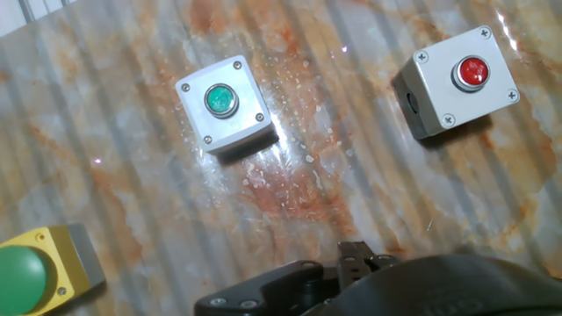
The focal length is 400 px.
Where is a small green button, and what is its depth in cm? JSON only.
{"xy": [224, 104], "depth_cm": 35.2}
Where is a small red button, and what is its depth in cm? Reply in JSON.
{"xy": [461, 79], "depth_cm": 33.7}
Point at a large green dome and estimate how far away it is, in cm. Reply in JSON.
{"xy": [34, 269], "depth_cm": 34.1}
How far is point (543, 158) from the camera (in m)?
0.427
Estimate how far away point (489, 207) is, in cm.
42.4
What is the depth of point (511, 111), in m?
0.432
